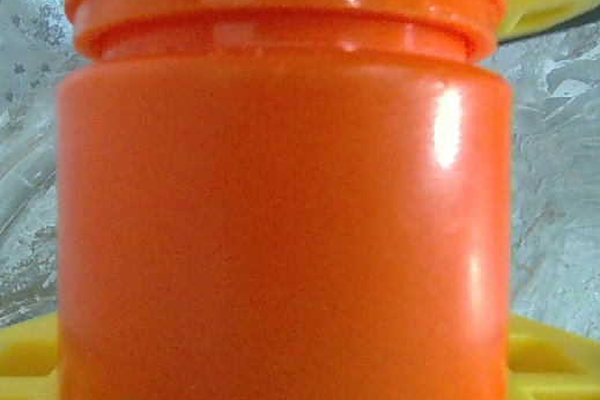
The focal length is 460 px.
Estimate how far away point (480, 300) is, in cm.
5.3
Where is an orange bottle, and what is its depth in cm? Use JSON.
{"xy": [284, 152], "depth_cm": 4.7}
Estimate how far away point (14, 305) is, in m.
0.341
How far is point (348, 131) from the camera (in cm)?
4.7
